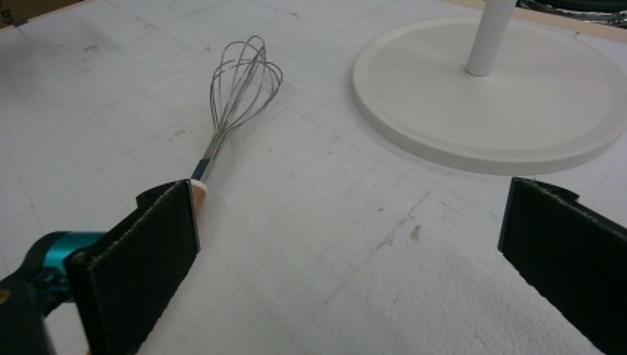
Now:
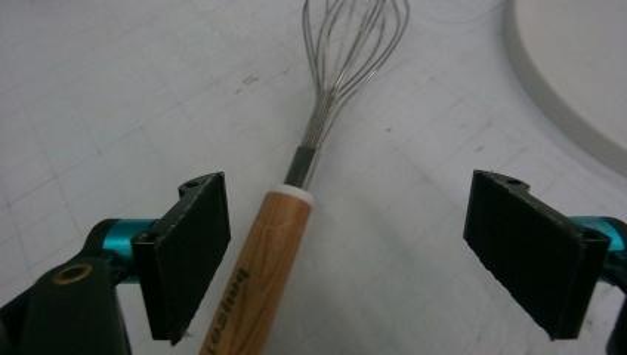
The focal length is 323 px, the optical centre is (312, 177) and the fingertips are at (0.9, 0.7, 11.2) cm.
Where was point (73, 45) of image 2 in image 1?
[54, 125]
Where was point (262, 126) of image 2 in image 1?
[184, 157]
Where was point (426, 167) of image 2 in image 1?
[293, 168]
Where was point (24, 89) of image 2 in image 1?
[15, 156]
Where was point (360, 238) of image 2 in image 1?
[245, 214]
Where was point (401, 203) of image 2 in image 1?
[275, 190]
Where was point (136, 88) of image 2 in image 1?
[99, 146]
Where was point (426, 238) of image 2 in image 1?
[290, 208]
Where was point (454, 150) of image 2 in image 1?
[313, 156]
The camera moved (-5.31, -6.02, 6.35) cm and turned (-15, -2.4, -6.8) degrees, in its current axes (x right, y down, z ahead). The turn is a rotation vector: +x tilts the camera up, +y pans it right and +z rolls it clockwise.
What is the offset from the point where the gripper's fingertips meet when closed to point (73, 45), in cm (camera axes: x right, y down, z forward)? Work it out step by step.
In image 1: (54, 125)
Lens distortion: small
With the camera's turn undone = (54, 125) rotated by (15, 2.4, 6.8) degrees = (66, 3)
Shift in y = 3 - 45 = -42 px
Pixels from centre = 3 - 177 = -174 px
Depth = (focal length * move down - pixels from centre * move ahead) / shift = (323 * (-6.02) - (-174) * 6.35) / (-42) = (-1944.46 - (-1104.9)) / (-42) = -839.56 / (-42) = 20.0 cm
Right of the camera ~ -15.0 cm
Down from the camera ~ -8.3 cm
Offset = (right, down, depth) - fingertips = (-15.0, -8.3, 20.0) - (0.9, 0.7, 11.2) = (-15.9, -9.0, 8.8) cm
Is that point where the fingertips would close? no
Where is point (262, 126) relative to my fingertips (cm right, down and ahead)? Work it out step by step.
In image 1: (184, 157)
Lens distortion: small
With the camera's turn undone = (184, 157) rotated by (15, 2.4, 6.8) degrees = (201, 55)
Shift in y = 55 - 126 = -71 px
Pixels from centre = 55 - 177 = -122 px
Depth = (focal length * move down - pixels from centre * move ahead) / shift = (323 * (-6.02) - (-122) * 6.35) / (-71) = (-1944.46 - (-774.7)) / (-71) = -1169.76 / (-71) = 16.5 cm
Right of the camera = (x - centre x) * depth / focal length = (262 - 312) * 16.5 / 323 = -2.6 cm
Down from the camera = (y - centre y) * depth / focal length = (126 - 177) * 16.5 / 323 = -2.6 cm
Offset = (right, down, depth) - fingertips = (-2.6, -2.6, 16.5) - (0.9, 0.7, 11.2) = (-3.5, -3.3, 5.3) cm
Is that point where the fingertips would close? no
